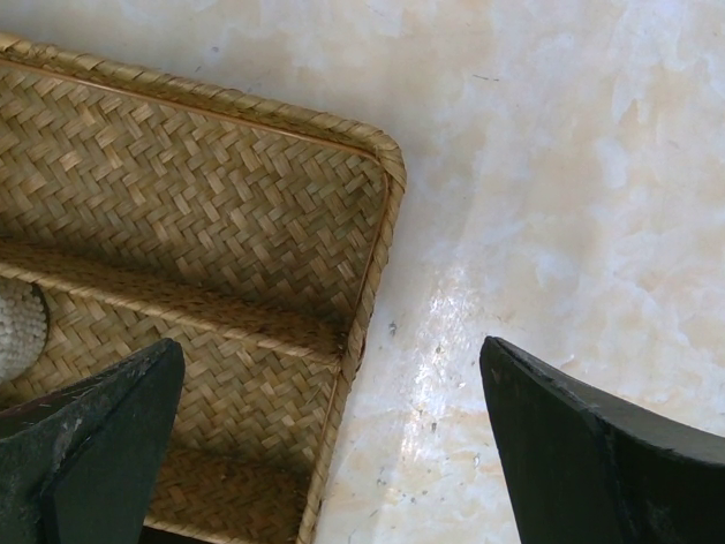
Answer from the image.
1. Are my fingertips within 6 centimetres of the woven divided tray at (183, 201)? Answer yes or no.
no
